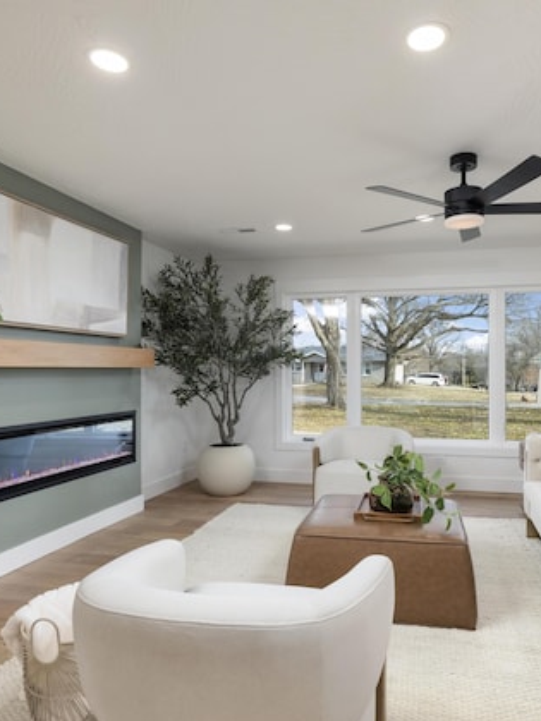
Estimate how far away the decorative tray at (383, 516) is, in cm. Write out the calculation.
Opposite edges: (356, 506), (419, 516)
Real span ≈ 34.3 cm
Apparent span = √((419 - 356)² + (516 - 506)²) = 64 px
Focal length ≈ 500 px
Distance from the camera = focal length · real span / apparent span = 500 · 34.3 / 64 = 268.0 cm
